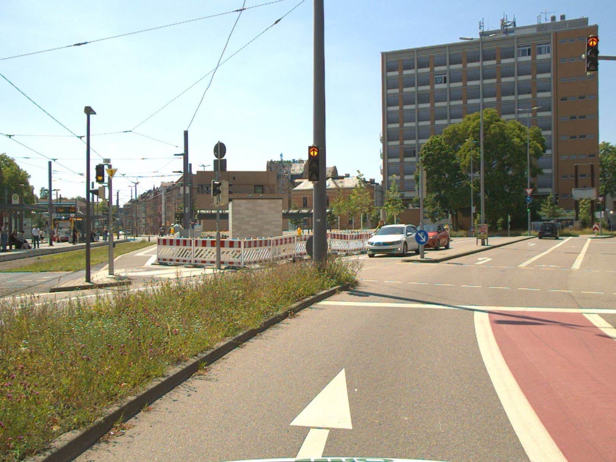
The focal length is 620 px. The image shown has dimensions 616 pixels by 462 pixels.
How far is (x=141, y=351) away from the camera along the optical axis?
5906mm

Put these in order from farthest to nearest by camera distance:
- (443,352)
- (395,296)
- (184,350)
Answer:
1. (395,296)
2. (443,352)
3. (184,350)

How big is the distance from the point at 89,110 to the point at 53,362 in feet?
41.8

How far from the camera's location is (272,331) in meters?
8.81

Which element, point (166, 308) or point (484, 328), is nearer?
point (166, 308)

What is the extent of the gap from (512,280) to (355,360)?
36.1 ft

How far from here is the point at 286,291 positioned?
11.4 metres

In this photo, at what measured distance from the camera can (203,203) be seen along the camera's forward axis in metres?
61.2

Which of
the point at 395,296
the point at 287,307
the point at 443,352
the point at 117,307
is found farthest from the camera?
the point at 395,296

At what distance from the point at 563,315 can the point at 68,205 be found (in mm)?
51622

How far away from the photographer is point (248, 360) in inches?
279

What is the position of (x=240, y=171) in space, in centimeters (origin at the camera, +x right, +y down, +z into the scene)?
(-767, -647, 7092)

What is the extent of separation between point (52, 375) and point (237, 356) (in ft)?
8.09

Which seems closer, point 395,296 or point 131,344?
point 131,344

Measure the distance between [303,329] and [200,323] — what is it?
7.36 feet

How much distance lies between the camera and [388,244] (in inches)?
1139

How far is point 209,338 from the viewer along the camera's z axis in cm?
725

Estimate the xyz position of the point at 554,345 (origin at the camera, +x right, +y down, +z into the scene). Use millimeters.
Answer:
(3215, 1419, 8101)

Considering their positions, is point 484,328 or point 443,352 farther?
point 484,328

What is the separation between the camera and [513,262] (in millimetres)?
24251

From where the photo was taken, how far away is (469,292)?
47.0ft

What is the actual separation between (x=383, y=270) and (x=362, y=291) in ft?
21.5

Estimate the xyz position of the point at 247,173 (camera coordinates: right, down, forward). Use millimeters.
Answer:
(-6897, -6224, 71095)
